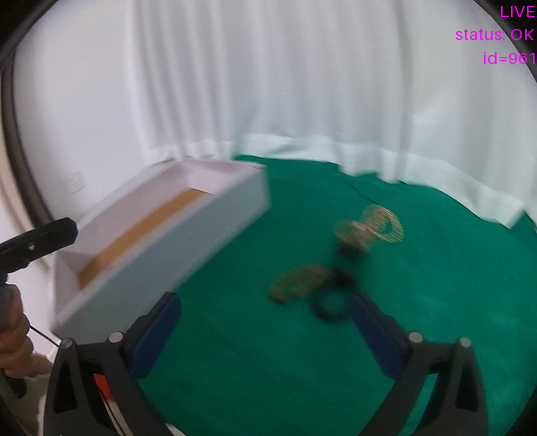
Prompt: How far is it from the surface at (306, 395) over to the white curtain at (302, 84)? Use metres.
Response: 0.717 meters

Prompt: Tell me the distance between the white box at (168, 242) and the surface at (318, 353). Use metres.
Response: 0.263 meters

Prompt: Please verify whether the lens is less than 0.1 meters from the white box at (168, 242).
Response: No

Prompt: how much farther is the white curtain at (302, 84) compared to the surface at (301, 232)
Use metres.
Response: 0.132 meters

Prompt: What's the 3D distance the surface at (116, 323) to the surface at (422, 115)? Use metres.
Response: 0.795 meters

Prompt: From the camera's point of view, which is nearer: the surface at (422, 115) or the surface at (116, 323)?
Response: The surface at (116, 323)

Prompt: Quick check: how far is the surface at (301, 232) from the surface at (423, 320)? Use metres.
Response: 0.261 meters

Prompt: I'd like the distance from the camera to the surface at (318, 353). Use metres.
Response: 0.205 meters

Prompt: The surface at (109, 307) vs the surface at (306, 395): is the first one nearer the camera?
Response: No

